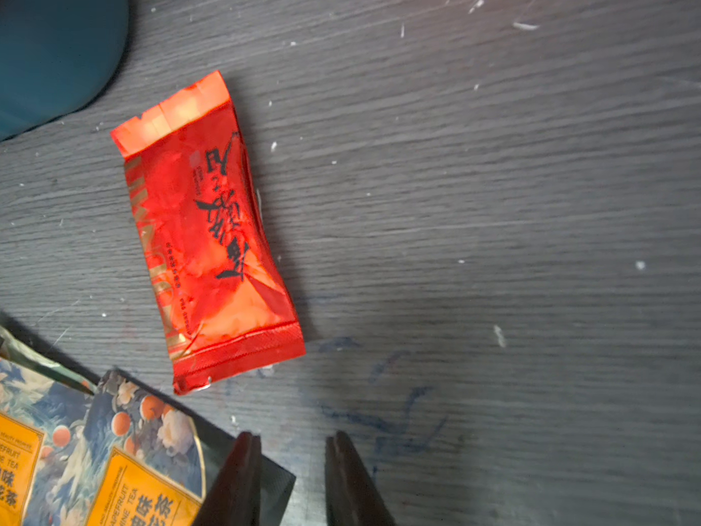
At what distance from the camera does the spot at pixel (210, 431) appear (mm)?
126 mm from the camera.
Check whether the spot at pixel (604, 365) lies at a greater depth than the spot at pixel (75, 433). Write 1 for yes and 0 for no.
0
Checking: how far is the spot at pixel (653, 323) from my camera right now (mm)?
The depth is 109 mm.
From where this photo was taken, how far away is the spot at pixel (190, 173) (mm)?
Roughly 123 mm.
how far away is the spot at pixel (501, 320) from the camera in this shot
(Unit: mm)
115 mm or so.
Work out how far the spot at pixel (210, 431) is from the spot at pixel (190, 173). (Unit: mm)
Approximately 93 mm.
